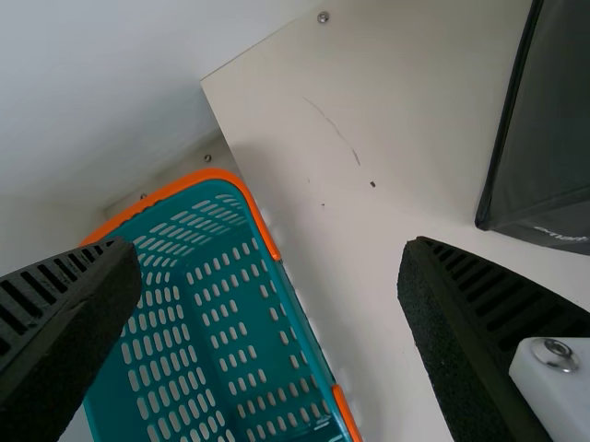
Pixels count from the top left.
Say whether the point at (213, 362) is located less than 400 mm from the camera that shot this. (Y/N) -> N.
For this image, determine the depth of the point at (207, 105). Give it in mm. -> 509 mm.
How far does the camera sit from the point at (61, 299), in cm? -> 8.3 cm.
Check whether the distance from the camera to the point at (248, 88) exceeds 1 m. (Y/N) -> N.
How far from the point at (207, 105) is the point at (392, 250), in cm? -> The distance is about 32.5 cm.
